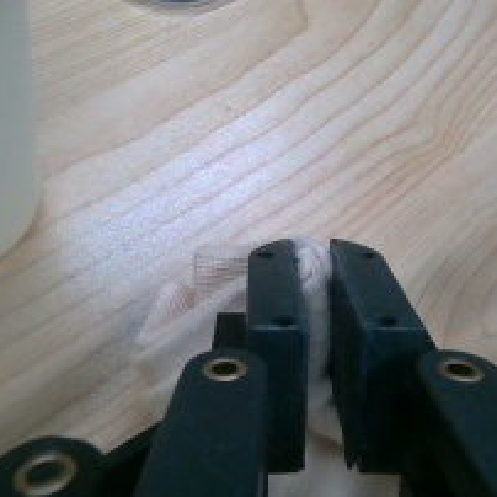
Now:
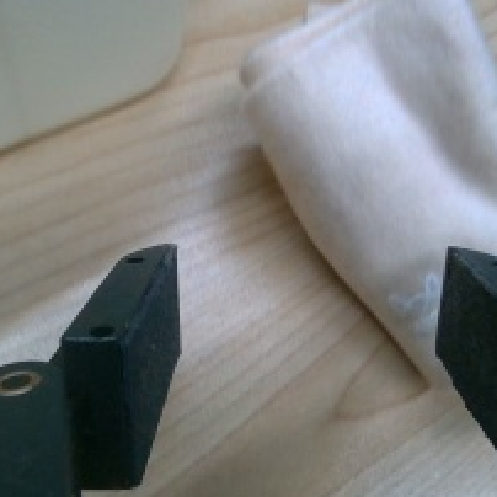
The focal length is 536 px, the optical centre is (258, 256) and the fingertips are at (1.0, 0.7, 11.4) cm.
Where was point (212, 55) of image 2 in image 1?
[84, 181]
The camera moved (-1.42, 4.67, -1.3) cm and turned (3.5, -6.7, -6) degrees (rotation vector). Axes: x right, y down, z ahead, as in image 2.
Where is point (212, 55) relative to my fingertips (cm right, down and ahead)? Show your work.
Same point in image 1: (84, 181)
Lens distortion: small
Without the rotation = (84, 181) rotated by (-3.5, 6.7, 6) degrees = (159, 202)
Parallax in y = 202 - 55 = 147 px
Pixels from centre = 202 - 256 = -54 px
Depth = (focal length · move down - pixels from centre · move ahead) / parallax = (536 · 4.67 - (-54) · (-1.3)) / 147 = (2503.12 - 70.2) / 147 = 2432.92 / 147 = 16.6 cm
Right of the camera = (x - centre x) · depth / focal length = (212 - 258) · 16.6 / 536 = -1.4 cm
Down from the camera = (y - centre y) · depth / focal length = (55 - 256) · 16.6 / 536 = -6.2 cm
Offset = (right, down, depth) - fingertips = (-1.4, -6.2, 16.6) - (1.0, 0.7, 11.4) = (-2.4, -6.9, 5.2) cm
Would the fingertips close on that exact spot? no
